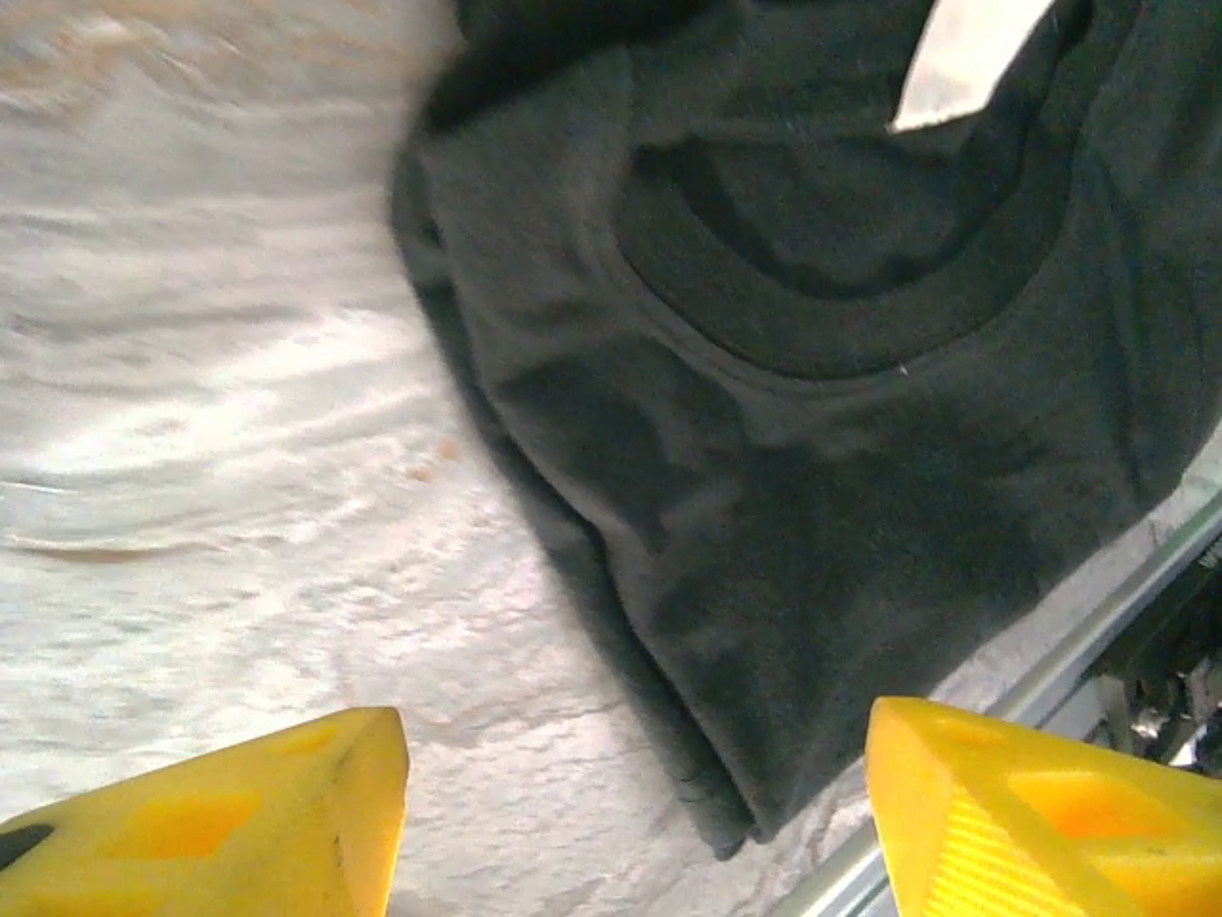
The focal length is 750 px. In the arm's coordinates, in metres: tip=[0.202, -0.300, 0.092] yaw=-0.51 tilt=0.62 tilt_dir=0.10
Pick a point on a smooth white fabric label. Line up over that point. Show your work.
Smooth white fabric label: at (974, 39)
Going straight down, the gripper lands at: (445, 589)
Error right in the image: about 0.110 m
Error up in the image: about 0.119 m
Image right, in the arm's axes = (cos(yaw), sin(yaw)) = (cos(-0.51), sin(-0.51)) = (0.873, -0.488)
Image up, in the arm's axes = (-sin(yaw), cos(yaw)) = (0.488, 0.873)
Move = error right * image right + error up * image up = 0.110 * (0.873, -0.488) + 0.119 * (0.488, 0.873) = (0.154, 0.050) m
Target = tip + move = (0.202, -0.300) + (0.154, 0.050) = (0.356, -0.250) m
Distance to move = sqrt(0.154^2 + 0.050^2) = 0.162 m
Lined up to begin with (within 0.02 m)? 0.162 >= 0.02, so no
